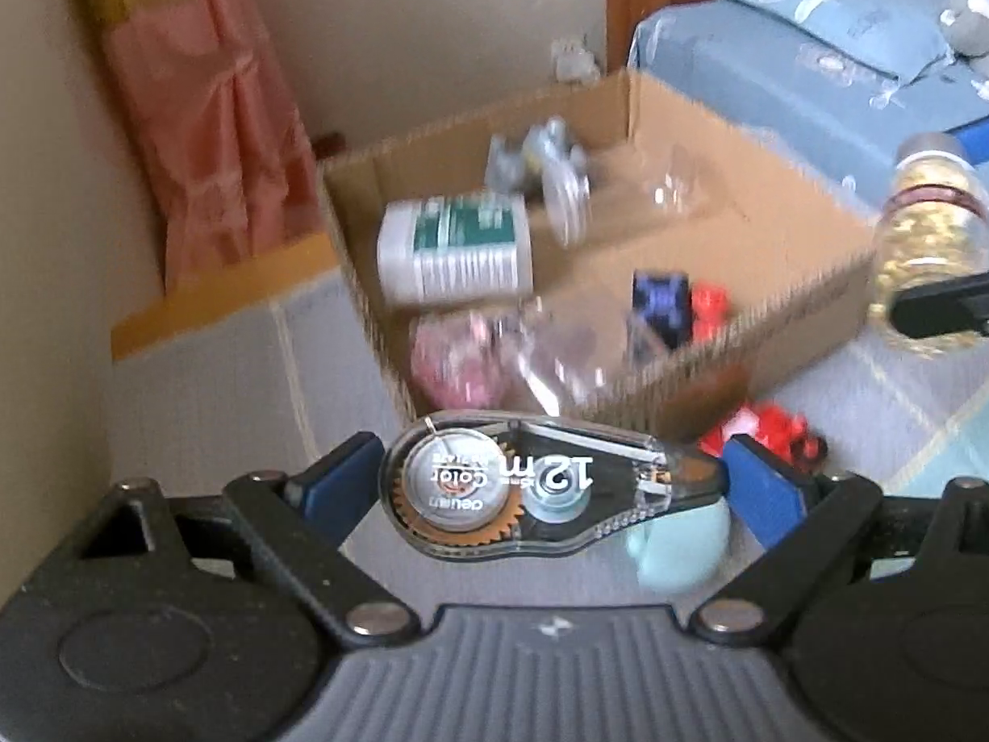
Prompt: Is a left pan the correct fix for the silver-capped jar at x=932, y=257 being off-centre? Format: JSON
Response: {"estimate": "no"}

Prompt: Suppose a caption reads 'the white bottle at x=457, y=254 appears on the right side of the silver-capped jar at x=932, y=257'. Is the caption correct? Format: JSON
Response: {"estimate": "no"}

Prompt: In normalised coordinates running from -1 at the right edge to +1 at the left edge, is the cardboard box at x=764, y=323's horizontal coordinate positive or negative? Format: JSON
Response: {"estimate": "negative"}

